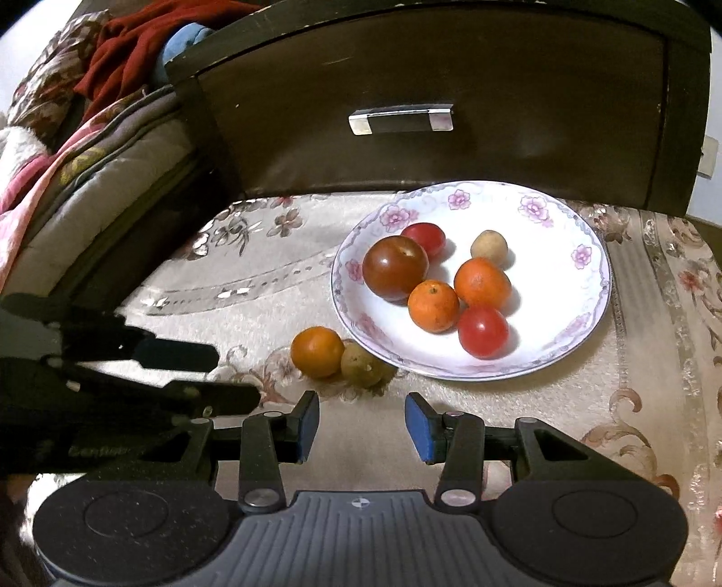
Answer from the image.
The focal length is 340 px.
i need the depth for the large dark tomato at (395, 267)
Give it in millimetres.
Estimated at 196 millimetres.
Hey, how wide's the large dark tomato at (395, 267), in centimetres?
I'd say 4.1 centimetres.
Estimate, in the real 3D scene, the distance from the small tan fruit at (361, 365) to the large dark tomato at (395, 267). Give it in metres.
They're about 0.061 metres apart.
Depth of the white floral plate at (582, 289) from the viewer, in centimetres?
Close to 17.1 centimetres.
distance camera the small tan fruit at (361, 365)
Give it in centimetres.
Estimated at 18.3 centimetres.
